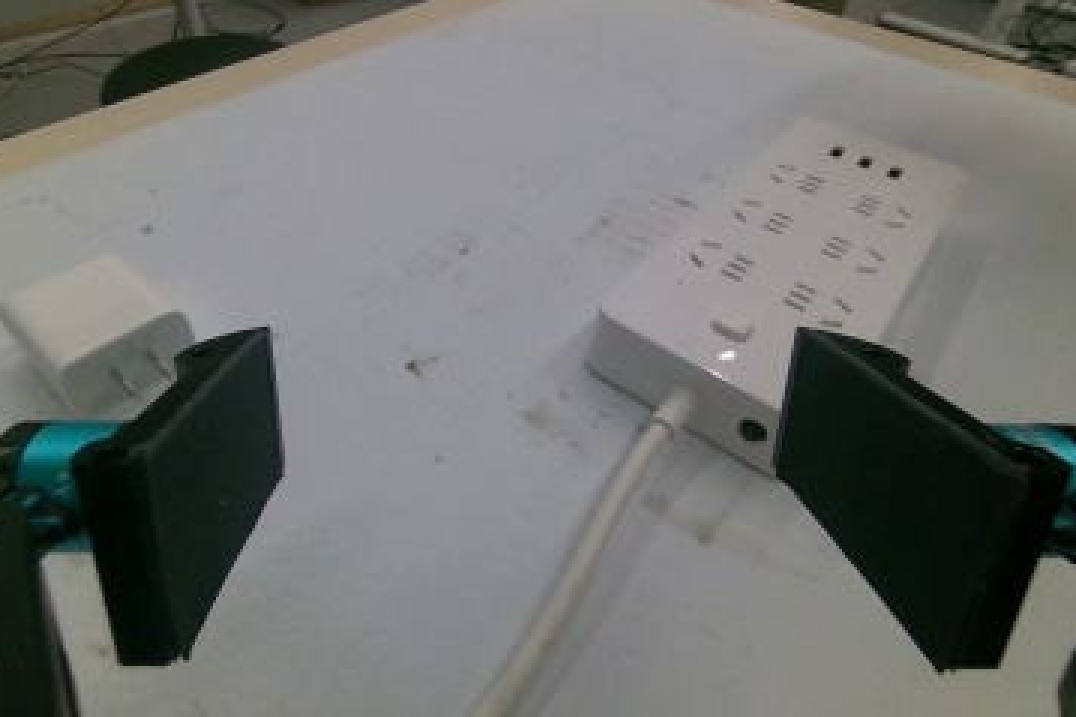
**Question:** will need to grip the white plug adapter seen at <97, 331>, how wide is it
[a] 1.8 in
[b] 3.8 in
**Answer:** [a] 1.8 in

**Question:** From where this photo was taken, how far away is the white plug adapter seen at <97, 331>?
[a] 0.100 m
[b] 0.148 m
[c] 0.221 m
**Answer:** [c] 0.221 m

